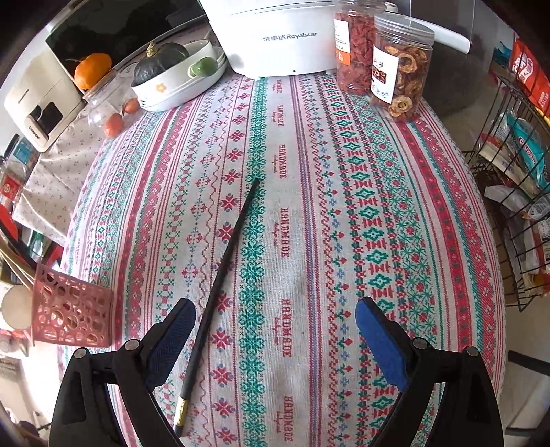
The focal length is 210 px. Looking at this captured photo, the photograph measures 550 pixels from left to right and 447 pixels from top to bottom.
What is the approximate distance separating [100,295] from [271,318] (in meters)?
0.180

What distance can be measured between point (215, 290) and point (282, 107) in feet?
0.681

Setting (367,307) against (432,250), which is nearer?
(367,307)

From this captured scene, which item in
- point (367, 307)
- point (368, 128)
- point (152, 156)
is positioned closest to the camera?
point (367, 307)

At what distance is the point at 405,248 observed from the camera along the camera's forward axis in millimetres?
135

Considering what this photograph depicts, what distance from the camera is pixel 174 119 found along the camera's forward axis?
249 millimetres

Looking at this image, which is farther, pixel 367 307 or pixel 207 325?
pixel 207 325

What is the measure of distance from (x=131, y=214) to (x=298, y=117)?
0.217 meters

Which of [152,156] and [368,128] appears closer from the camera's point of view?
[368,128]

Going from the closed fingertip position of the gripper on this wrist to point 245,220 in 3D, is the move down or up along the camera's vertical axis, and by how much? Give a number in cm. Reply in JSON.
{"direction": "up", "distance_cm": 5.4}

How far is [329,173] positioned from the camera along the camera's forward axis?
0.169 m

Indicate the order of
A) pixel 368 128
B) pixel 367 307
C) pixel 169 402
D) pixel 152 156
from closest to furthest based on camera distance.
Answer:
1. pixel 367 307
2. pixel 169 402
3. pixel 368 128
4. pixel 152 156

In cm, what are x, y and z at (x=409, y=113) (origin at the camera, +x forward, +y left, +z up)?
(16.3, -14.3, 13.8)

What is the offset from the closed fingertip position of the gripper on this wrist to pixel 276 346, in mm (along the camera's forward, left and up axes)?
(1, 1, -34)

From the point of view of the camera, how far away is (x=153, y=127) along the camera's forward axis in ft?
0.841

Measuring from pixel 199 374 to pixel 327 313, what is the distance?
0.107 m

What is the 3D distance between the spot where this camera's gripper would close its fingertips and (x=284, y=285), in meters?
0.017

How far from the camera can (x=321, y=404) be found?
0.109 metres

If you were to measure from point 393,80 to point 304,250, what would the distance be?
180 millimetres

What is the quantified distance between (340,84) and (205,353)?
31.9 centimetres

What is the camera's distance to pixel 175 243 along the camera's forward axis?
0.175 m

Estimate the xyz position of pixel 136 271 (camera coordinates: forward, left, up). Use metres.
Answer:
(0.175, 0.138, -0.030)

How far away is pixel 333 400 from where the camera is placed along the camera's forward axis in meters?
0.108

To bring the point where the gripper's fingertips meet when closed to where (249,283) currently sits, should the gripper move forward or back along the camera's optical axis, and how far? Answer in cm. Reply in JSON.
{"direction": "forward", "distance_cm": 2.1}

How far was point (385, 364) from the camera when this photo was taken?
0.068 metres

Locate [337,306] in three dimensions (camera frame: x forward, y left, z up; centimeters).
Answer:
(13.2, -4.1, -4.3)

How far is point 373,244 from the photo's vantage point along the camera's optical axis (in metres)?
0.142
